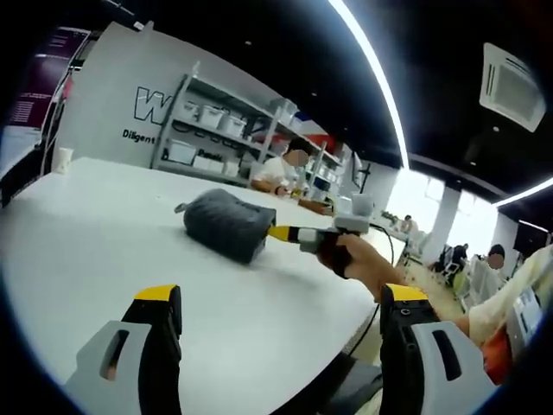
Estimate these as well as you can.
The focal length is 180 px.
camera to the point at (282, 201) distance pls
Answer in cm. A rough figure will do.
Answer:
Approximately 138 cm.
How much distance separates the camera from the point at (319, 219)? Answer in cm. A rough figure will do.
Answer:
About 114 cm from the camera.
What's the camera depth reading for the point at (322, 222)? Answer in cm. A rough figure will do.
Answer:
The depth is 108 cm.
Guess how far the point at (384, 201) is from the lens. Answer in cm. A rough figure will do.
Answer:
Close to 536 cm.
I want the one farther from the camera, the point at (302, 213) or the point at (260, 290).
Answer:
The point at (302, 213) is deeper.
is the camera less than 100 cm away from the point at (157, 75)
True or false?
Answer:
false
